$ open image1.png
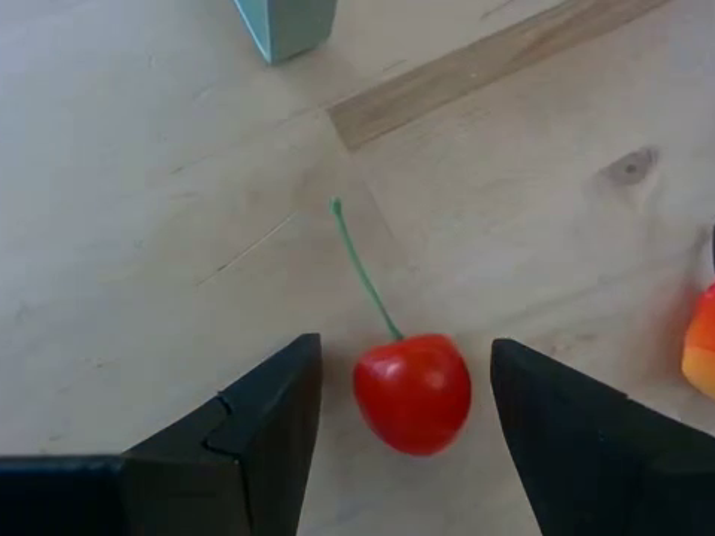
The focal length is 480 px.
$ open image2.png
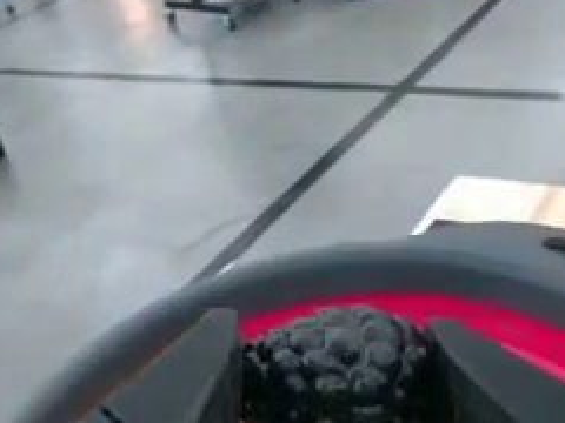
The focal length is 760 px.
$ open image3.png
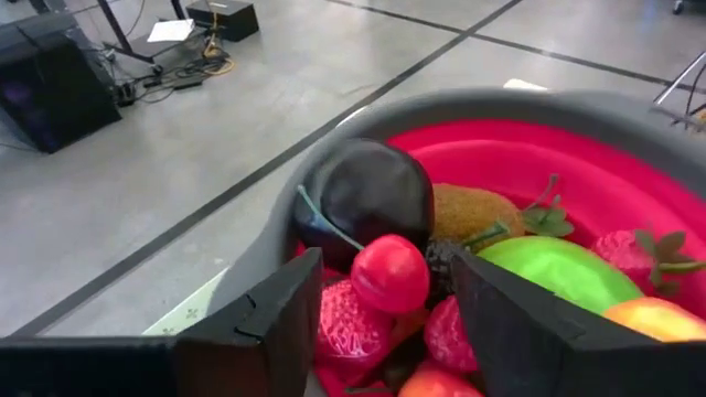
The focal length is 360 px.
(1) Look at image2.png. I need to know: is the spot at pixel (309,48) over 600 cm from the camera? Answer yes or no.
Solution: no
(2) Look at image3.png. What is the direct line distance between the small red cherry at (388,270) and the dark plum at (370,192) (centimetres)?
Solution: 3.4
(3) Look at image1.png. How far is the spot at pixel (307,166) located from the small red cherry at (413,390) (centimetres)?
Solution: 5.4
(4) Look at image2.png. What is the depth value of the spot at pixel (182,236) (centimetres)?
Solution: 238.9
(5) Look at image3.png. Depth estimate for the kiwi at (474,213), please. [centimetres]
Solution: 16.5
